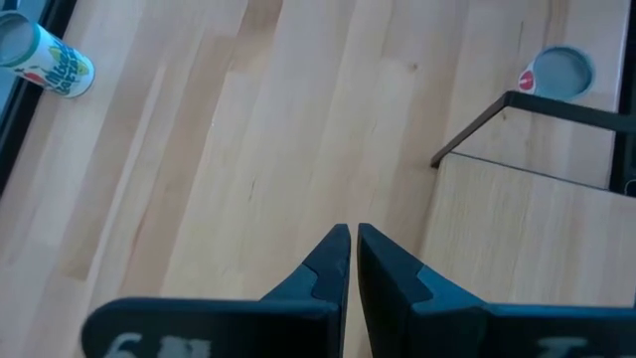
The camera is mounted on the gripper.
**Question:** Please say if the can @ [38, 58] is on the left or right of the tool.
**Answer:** Left

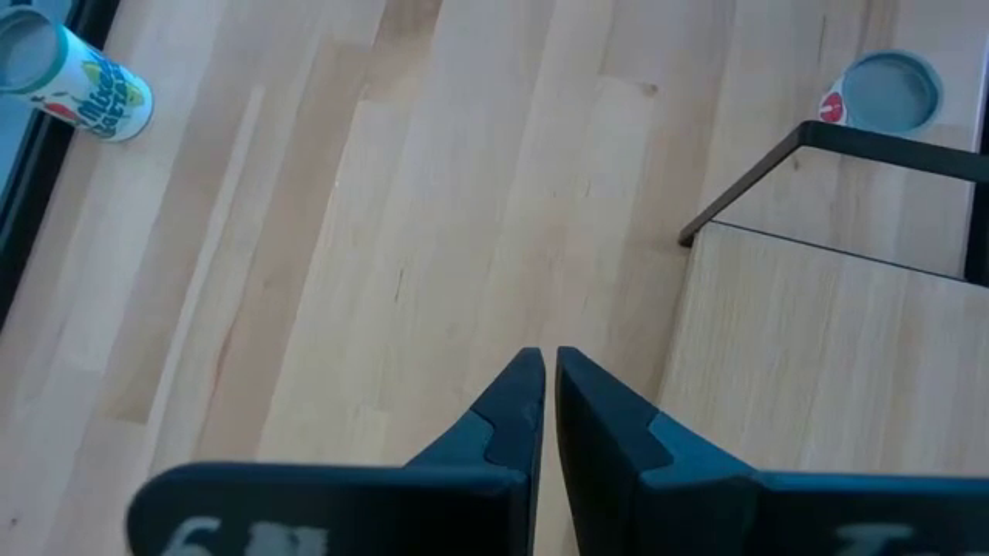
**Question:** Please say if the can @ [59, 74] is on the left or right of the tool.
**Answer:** Left

